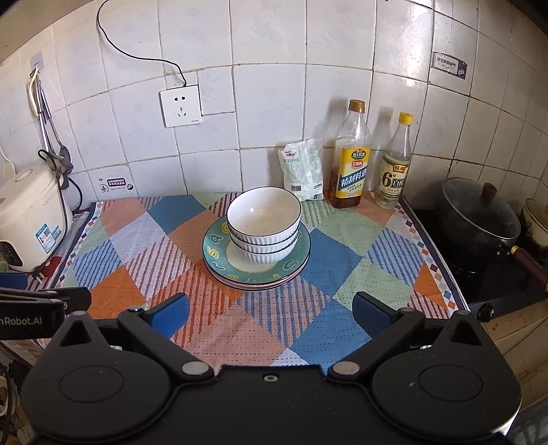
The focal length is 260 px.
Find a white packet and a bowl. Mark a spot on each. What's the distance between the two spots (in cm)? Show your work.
White packet: at (299, 158), depth ≈ 57.3 cm
Bowl: at (265, 215), depth ≈ 42.6 cm
Gap in the image plane ≈ 16.5 cm
Depth gap = 57.3 - 42.6 = 14.7 cm
Straight-line distance = √(gap in the image plane² + depth gap²) = √(16.5² + 14.7²) = 22.1 cm
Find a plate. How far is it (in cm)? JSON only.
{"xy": [215, 244], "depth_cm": 49.1}
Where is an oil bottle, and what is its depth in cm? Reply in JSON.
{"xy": [352, 142], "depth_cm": 51.0}
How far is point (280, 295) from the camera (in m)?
0.443
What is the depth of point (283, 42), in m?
0.412
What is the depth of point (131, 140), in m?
0.545
